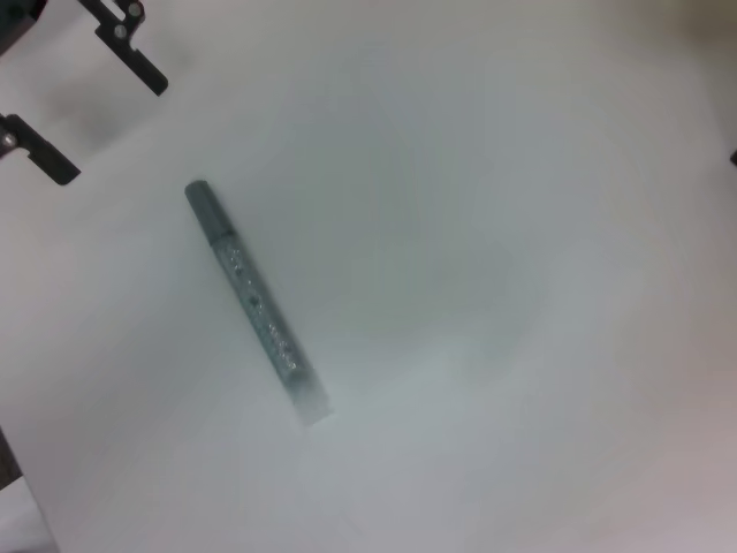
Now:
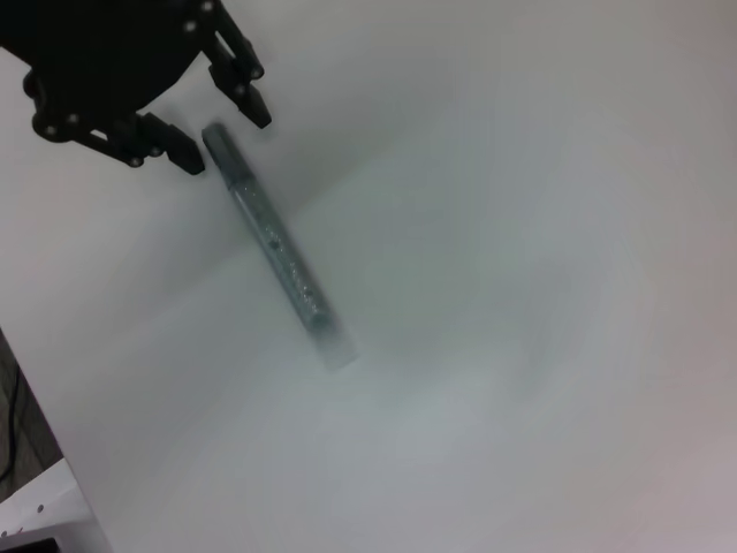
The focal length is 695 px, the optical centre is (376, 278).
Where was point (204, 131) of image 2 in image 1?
[187, 188]
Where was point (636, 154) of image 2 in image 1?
[596, 227]
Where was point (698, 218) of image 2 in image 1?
[652, 289]
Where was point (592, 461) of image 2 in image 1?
[552, 517]
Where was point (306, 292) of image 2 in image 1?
[284, 347]
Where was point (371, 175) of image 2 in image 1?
[349, 236]
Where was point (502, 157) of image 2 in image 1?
[473, 224]
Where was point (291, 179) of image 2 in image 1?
[272, 236]
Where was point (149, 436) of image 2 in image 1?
[124, 486]
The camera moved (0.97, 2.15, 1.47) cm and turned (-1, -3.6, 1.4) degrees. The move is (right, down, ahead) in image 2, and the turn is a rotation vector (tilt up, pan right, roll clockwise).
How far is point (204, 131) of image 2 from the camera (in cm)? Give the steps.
Match in image 1: (187, 188)
Lens distortion: small
With the camera's turn undone = (187, 188) rotated by (1, 3.6, -1.4) degrees = (231, 181)
Disparity in y = 181 - 131 = 50 px
Pixels from centre = 181 - 278 = -97 px
Depth = (focal length · move down - pixels from centre · move ahead) / disparity = (695 · 2.15 - (-97) · 1.47) / 50 = (1494.25 - (-142.59)) / 50 = 1636.84 / 50 = 32.7 cm
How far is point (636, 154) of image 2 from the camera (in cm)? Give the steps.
Match in image 1: (596, 227)
Lens distortion: small
With the camera's turn undone = (596, 227) rotated by (1, 3.6, -1.4) degrees = (644, 207)
Disparity in y = 207 - 154 = 53 px
Pixels from centre = 207 - 278 = -71 px
Depth = (focal length · move down - pixels from centre · move ahead) / disparity = (695 · 2.15 - (-71) · 1.47) / 53 = (1494.25 - (-104.37)) / 53 = 1598.62 / 53 = 30.2 cm
